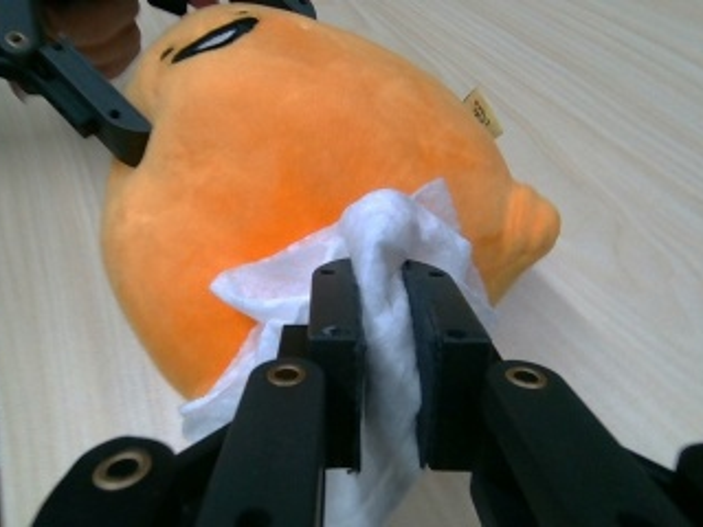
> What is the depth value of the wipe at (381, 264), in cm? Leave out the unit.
9.5
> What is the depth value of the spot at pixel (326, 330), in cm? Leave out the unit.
7.3
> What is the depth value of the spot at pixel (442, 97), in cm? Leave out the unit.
14.4
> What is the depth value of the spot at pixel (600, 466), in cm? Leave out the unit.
5.1
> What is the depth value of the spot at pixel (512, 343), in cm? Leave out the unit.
17.2
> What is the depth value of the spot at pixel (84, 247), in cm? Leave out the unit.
21.9
